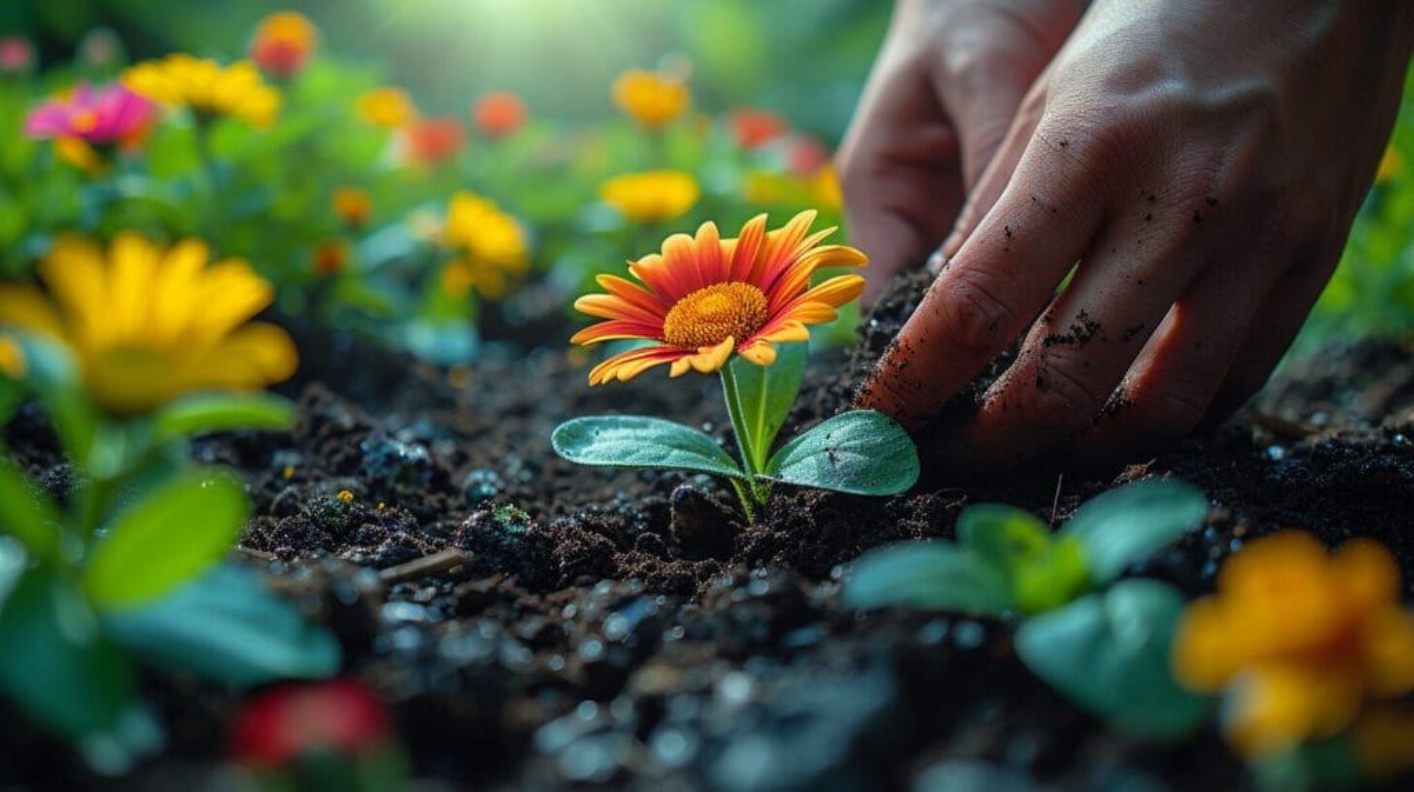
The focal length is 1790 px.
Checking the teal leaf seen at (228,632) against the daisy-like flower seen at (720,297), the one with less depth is the teal leaf.
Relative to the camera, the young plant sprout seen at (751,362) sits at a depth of 47.2 cm.
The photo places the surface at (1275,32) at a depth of 46.8 cm.
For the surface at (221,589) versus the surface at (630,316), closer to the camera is the surface at (221,589).
